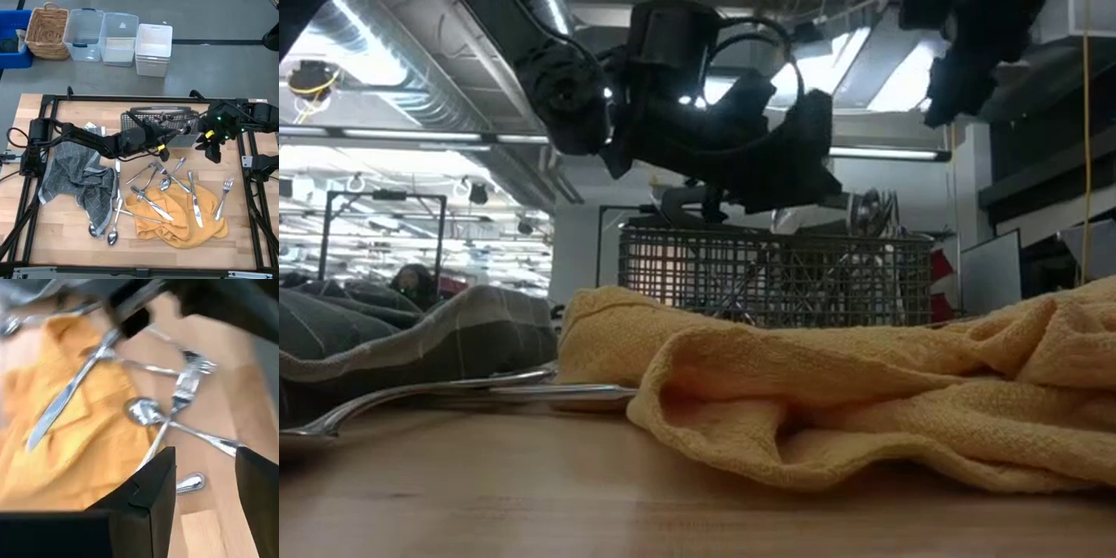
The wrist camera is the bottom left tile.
Q1. Need depth of pixel 49,399 from the camera.
A1. approx. 36.9 cm

Q2. Between pixel 178,304 and pixel 14,379, what's closest to the camera?
A2. pixel 178,304

Q3. What's the depth to pixel 167,325?
A3. approx. 36.8 cm

Q4. Quick one: pixel 219,404 or pixel 149,333, which is farther out from the camera?
A4. pixel 149,333

Q5. How far from pixel 178,304 is pixel 49,399?
A5. approx. 25.2 cm

Q6. So how far away from us is pixel 205,517 in this picture?
A6. approx. 30.2 cm

Q7. In three-dimensional space, how far apart are pixel 149,333 and pixel 167,325?
A7. approx. 3.0 cm

